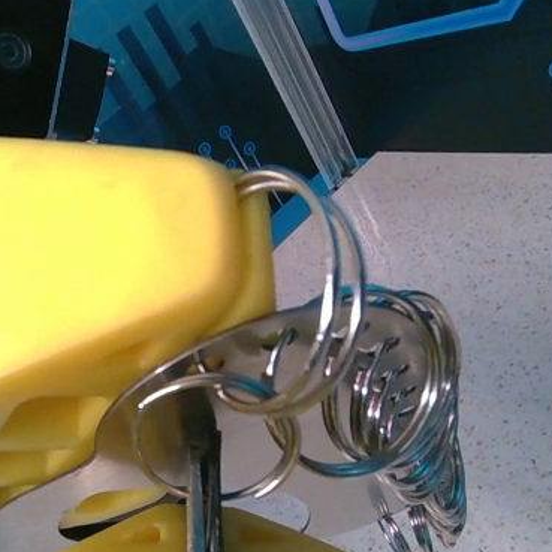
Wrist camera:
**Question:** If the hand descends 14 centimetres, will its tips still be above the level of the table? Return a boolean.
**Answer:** true

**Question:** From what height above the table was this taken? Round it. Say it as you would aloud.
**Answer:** thirty-six centimetres

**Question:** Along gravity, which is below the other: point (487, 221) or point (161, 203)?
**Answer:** point (487, 221)

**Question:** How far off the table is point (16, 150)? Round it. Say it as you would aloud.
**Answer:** thirty-five centimetres

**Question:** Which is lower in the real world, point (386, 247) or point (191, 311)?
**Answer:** point (386, 247)

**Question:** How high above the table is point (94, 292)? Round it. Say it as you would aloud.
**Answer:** thirty-four centimetres

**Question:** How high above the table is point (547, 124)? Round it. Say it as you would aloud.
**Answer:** three centimetres

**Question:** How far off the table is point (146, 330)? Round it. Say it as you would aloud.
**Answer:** thirty-three centimetres

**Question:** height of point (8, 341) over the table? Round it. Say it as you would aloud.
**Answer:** thirty-four centimetres

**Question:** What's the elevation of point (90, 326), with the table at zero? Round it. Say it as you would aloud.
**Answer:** thirty-three centimetres

